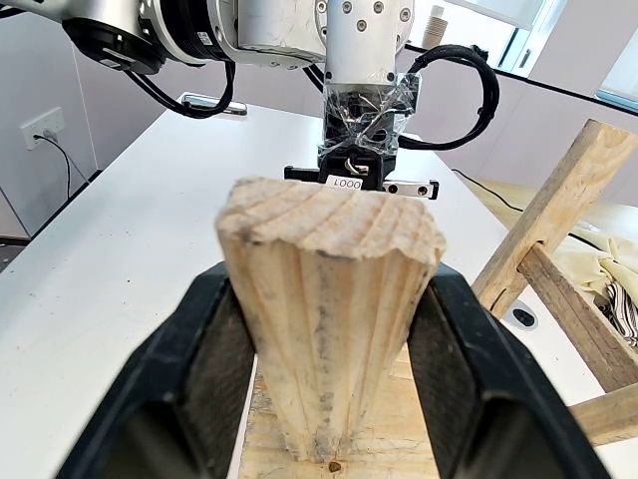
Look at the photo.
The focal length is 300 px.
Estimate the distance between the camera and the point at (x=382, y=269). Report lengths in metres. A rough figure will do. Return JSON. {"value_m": 0.06}
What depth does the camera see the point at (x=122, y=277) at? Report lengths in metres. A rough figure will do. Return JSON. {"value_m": 0.31}
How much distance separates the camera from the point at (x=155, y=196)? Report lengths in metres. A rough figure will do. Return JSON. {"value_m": 0.43}
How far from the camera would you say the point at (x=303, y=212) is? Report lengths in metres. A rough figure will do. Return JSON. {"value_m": 0.07}
